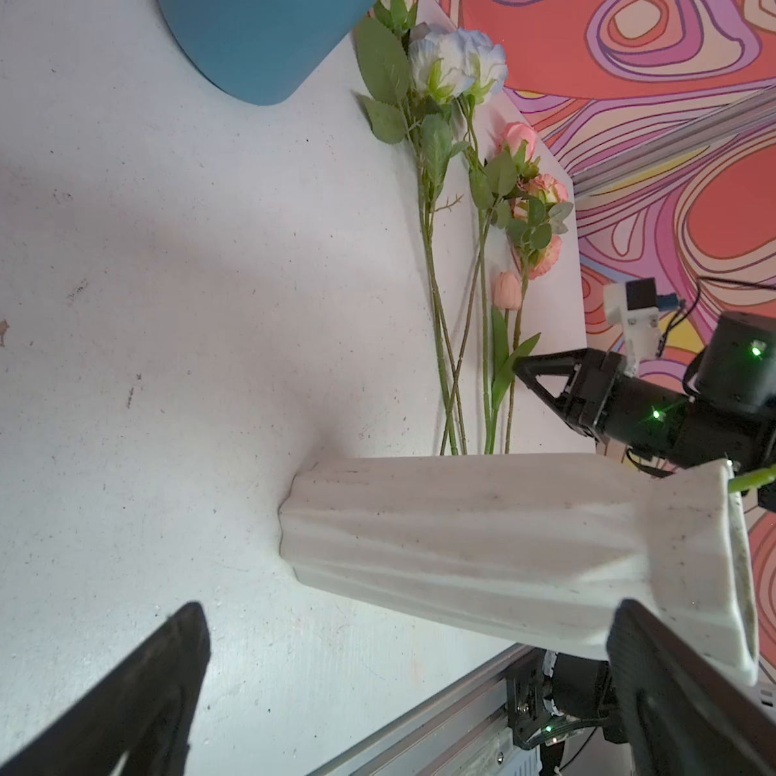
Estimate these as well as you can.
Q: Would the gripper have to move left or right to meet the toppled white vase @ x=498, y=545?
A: right
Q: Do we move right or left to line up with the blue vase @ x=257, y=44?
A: left
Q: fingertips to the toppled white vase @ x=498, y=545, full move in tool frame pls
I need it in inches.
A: 1.5 right, 1.9 down and 2.7 forward
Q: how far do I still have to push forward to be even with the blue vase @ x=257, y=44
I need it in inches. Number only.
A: 9.8
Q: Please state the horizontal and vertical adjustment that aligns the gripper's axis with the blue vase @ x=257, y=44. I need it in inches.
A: 3.5 left and 5.5 up
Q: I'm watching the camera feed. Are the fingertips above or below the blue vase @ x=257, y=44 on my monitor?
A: below
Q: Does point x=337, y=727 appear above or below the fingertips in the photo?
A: below
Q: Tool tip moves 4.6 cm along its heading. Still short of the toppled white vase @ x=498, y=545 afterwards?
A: yes
